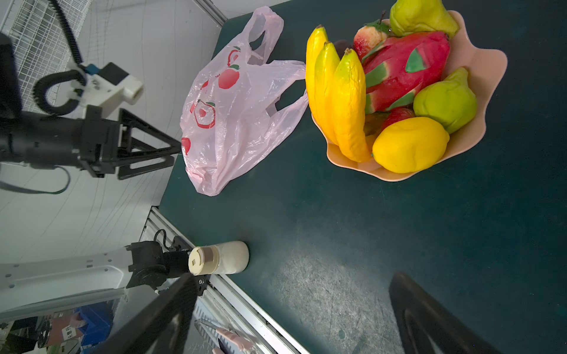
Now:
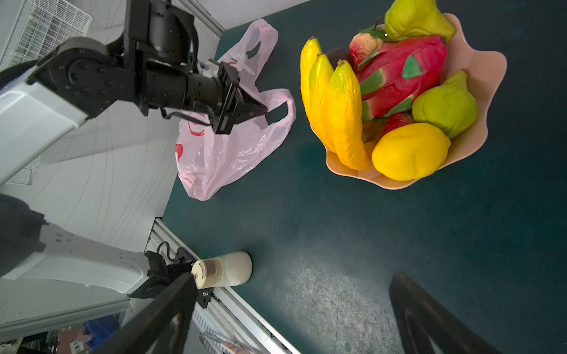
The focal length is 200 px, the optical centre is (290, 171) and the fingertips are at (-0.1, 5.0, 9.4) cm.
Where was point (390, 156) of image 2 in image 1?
[390, 148]
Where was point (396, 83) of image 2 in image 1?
[399, 76]
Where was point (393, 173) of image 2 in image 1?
[392, 165]
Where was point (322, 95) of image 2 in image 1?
[328, 84]
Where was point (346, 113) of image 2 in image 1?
[350, 102]
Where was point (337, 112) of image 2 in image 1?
[342, 102]
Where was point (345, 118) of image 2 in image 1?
[350, 108]
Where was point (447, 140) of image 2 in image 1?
[446, 135]
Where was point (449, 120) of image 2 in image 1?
[449, 115]
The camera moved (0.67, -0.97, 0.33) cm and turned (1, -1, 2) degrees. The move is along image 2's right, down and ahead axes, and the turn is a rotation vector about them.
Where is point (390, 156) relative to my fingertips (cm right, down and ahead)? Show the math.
In image 1: (390, 148)
Lens distortion: small
Without the rotation = (390, 148) rotated by (-1, 1, -2) degrees = (393, 148)
Disparity in y = 148 − 156 = -8 px, too small to triangulate
Depth ≈ 23.9 cm
Right of the camera = (x − centre x) × depth / focal length = (390 − 290) × 23.9 / 200 = 11.9 cm
Down from the camera = (y − centre y) × depth / focal length = (156 − 171) × 23.9 / 200 = -1.8 cm
From the fingertips = (right, down, depth) − fingertips = (11.9, -1.8, 23.9) − (-0.1, 5.0, 9.4) = (12.0, -6.8, 14.5) cm
Would closing now pinch that exact spot? no
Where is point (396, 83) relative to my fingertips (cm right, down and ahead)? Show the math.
In image 1: (399, 76)
Lens distortion: small
Without the rotation = (399, 76) rotated by (-1, 1, -2) degrees = (399, 76)
Disparity in y = 76 − 83 = -7 px, too small to triangulate
Depth ≈ 25.9 cm
Right of the camera ≈ 13.7 cm
Down from the camera ≈ -10.8 cm
From the fingertips = (right, down, depth) − fingertips = (13.7, -10.8, 25.9) − (-0.1, 5.0, 9.4) = (13.8, -15.8, 16.5) cm
Would closing now pinch that exact spot? no
